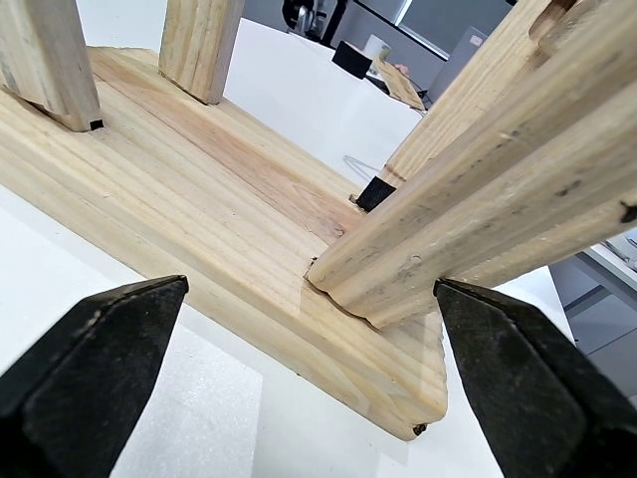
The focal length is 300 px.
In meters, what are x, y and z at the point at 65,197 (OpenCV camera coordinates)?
(-0.100, -0.025, 0.119)

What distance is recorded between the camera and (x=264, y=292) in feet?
0.39

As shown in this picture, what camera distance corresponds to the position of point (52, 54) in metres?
0.11

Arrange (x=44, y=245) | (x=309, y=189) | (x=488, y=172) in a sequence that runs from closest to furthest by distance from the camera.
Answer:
1. (x=488, y=172)
2. (x=44, y=245)
3. (x=309, y=189)

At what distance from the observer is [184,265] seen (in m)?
0.12

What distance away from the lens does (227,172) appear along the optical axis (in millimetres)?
162

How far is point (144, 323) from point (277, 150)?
0.557 ft

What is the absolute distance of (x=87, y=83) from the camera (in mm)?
125

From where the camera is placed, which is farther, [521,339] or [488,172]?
[488,172]

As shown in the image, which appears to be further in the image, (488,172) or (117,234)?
(117,234)

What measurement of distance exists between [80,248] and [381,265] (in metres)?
0.12

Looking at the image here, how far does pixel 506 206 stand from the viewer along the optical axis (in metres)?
0.08

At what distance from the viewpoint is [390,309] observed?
0.404ft

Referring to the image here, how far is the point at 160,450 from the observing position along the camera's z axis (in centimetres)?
9.2

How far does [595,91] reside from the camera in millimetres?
69

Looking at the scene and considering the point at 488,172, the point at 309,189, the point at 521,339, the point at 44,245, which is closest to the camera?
the point at 521,339

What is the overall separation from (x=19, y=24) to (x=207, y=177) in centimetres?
8.3

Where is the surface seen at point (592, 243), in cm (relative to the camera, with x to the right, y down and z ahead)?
(7.7, -0.5, 8.4)

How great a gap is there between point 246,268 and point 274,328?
0.03 metres

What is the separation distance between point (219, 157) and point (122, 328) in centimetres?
12.6

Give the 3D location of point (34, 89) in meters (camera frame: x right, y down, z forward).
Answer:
(-0.115, -0.069, 0.119)

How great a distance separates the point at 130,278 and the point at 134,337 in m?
0.06

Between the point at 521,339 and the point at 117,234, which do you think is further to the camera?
the point at 117,234
